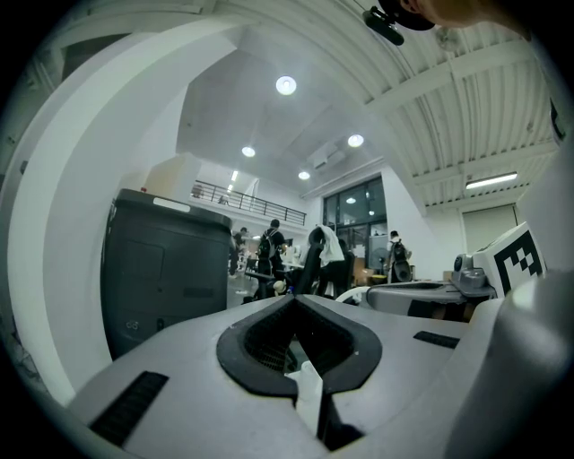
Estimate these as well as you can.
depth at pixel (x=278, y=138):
4485 mm
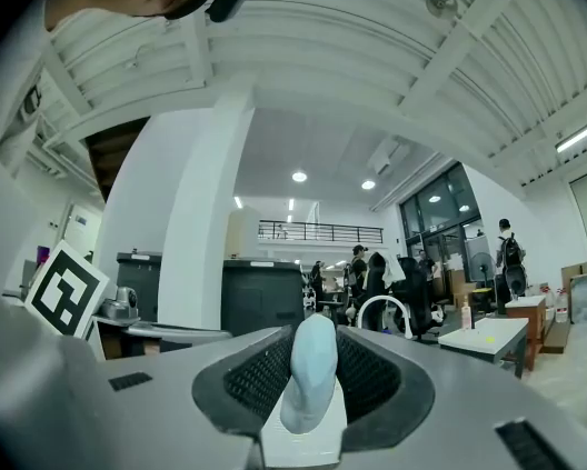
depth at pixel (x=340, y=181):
6267 mm
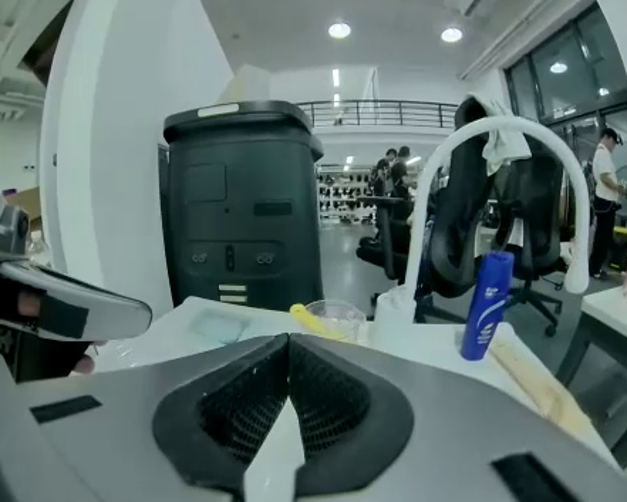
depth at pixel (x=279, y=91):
5204 mm
